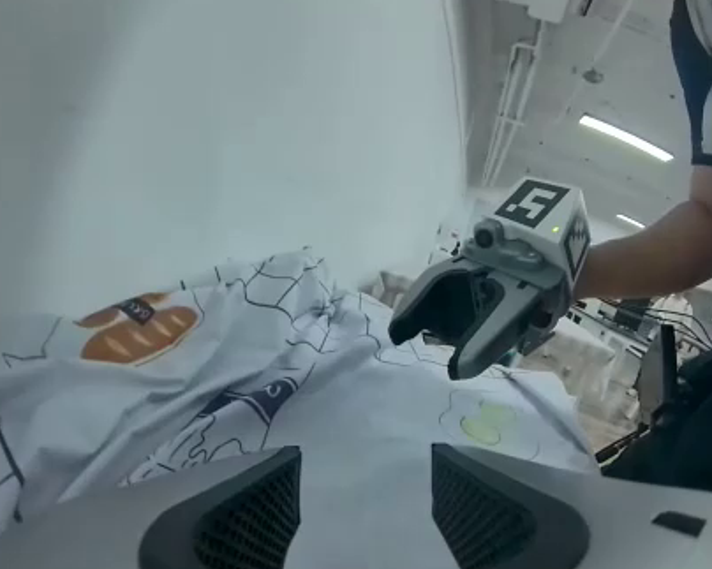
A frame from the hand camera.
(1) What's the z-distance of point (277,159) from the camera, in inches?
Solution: 19.3 in
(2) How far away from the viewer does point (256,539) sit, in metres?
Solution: 0.055 m
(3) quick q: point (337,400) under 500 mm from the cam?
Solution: Yep
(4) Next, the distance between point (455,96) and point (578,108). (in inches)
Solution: 97.9 in
